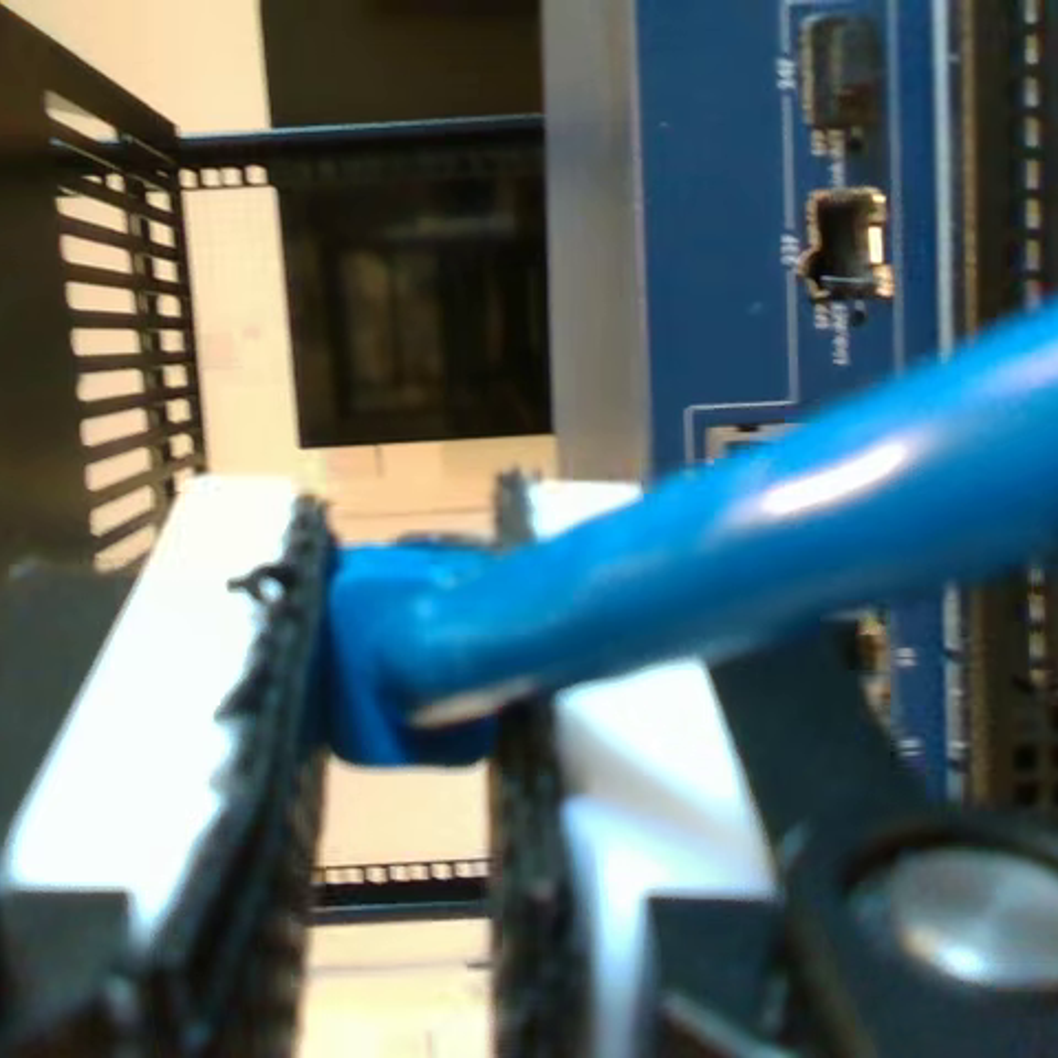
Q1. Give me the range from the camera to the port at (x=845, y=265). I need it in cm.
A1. approx. 19.8 cm

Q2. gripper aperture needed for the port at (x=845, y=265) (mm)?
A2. approx. 11 mm

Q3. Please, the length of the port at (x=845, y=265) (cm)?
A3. approx. 1.5 cm

